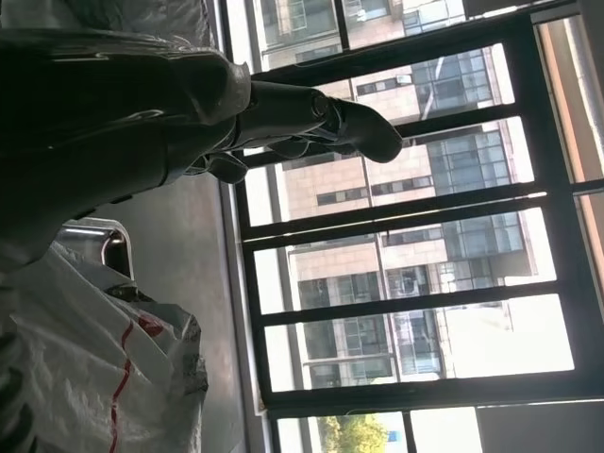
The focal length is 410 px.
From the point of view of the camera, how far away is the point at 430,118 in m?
2.937

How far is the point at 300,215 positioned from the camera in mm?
3111

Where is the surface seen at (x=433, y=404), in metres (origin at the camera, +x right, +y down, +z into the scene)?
(0.838, 1.138, 2.620)

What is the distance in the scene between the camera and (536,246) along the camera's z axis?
2.683 m

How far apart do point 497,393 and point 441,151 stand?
161.9cm

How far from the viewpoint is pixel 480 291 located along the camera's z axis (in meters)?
2.730

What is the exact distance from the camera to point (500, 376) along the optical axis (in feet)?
8.597

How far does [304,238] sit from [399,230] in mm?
693

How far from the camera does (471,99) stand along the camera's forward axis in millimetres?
2872

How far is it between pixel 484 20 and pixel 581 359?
225.4 cm

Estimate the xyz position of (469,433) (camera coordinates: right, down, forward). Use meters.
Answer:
(1.051, 1.305, 2.581)

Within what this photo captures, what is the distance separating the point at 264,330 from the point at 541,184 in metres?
2.120

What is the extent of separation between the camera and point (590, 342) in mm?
2464

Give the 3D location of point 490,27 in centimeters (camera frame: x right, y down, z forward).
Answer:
(127.7, -135.2, 282.0)

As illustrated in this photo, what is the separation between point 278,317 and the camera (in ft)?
9.911

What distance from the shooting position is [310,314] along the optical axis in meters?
2.974

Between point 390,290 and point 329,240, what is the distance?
559mm

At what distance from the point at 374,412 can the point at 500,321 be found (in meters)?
1.019
